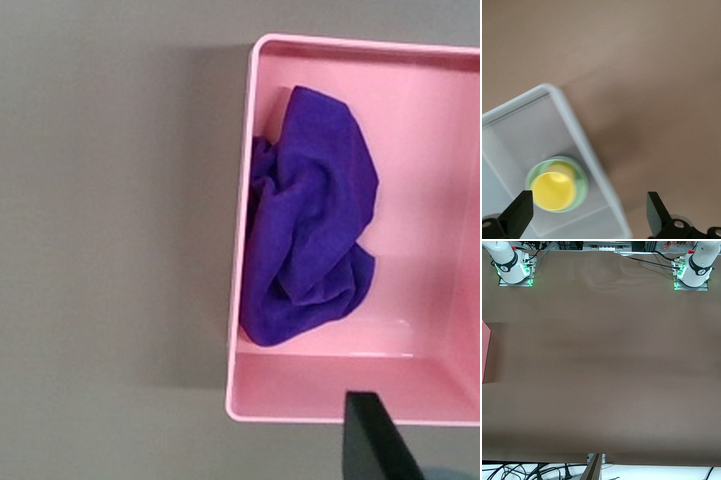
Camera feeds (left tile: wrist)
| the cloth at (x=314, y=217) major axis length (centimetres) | 22.7 |
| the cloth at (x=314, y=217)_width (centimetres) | 10.7 |
